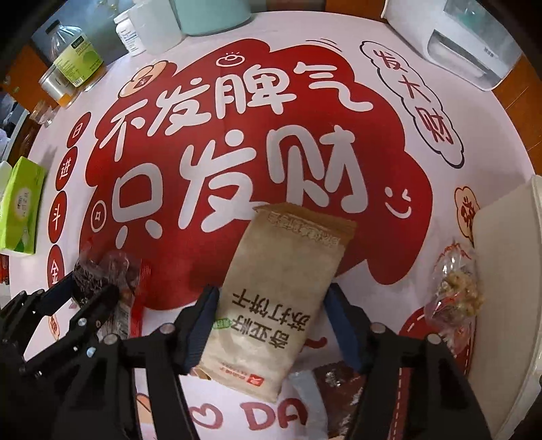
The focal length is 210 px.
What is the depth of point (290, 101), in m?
0.153
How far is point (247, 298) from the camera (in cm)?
11.2
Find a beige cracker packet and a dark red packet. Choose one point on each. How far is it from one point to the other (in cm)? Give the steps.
Beige cracker packet: pixel (288, 257), depth ≈ 11.5 cm
Dark red packet: pixel (339, 382), depth ≈ 9.9 cm
Difference in the image plane ≈ 8.5 cm
Depth difference = 11.5 - 9.9 = 1.6 cm
Distance = √(difference in the image plane² + depth difference²) = √(8.5² + 1.6²) = 8.6 cm
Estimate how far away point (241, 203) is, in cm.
13.7
